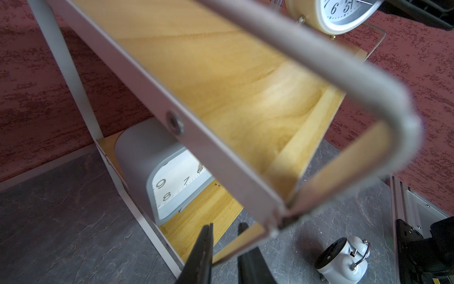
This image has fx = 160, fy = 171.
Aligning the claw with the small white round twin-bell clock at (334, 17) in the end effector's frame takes 10.7 cm to the right and 11.9 cm up.
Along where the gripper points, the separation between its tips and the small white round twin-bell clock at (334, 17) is 12.6 cm.
